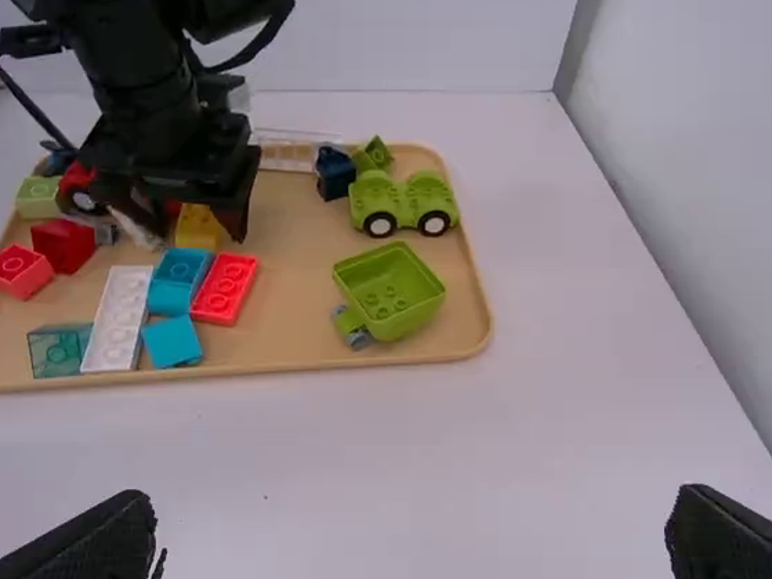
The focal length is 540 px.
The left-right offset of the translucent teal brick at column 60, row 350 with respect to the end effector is twenty-four centimetres to the left.
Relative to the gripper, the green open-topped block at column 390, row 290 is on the left.
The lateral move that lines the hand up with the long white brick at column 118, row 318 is twenty-one centimetres to the left.
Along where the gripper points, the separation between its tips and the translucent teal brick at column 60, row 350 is twenty-five centimetres.
